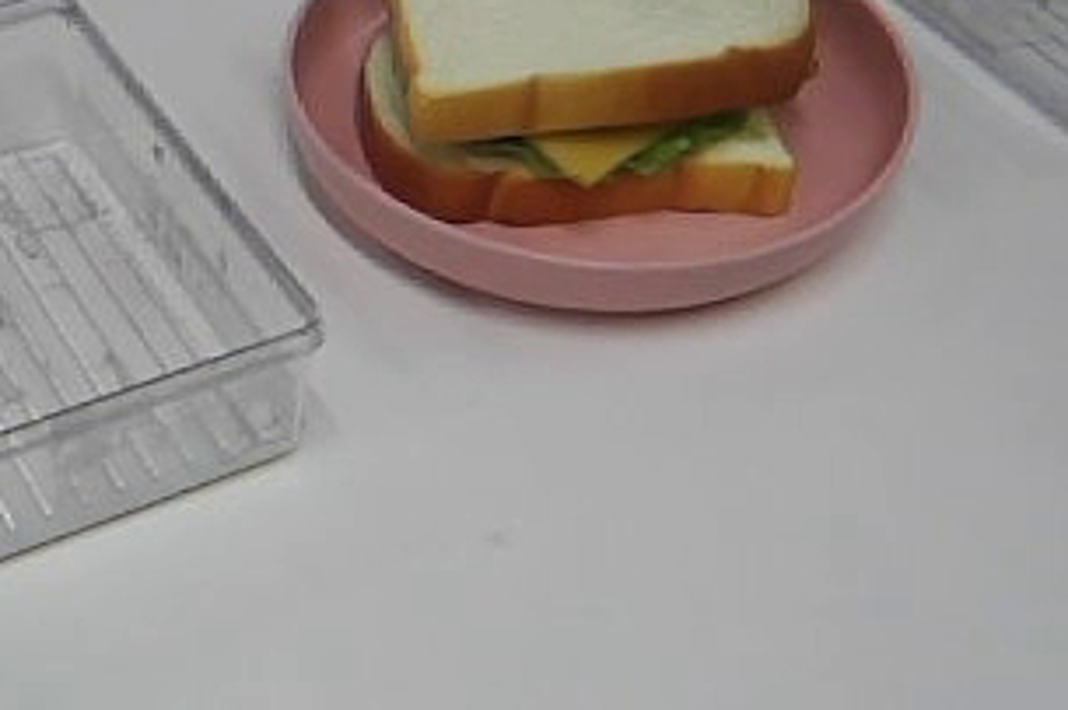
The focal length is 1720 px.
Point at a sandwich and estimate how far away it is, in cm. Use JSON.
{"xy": [572, 61], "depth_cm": 53.4}
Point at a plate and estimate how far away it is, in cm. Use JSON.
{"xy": [660, 260], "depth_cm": 55.3}
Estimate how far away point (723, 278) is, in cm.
52.5
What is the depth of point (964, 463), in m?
0.501
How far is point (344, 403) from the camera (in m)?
0.517
